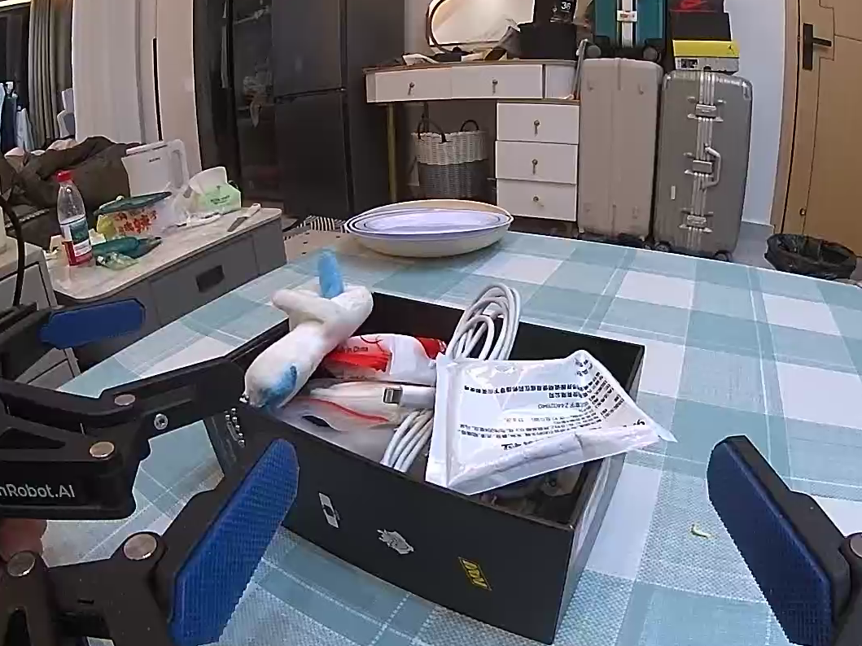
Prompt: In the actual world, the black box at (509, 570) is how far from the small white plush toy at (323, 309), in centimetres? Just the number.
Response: 14.4

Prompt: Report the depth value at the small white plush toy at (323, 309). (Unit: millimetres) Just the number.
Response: 224

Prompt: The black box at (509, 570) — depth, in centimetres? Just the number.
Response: 14.6

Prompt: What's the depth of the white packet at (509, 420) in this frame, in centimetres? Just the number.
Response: 17.2

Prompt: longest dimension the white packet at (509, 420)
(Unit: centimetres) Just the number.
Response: 7.4

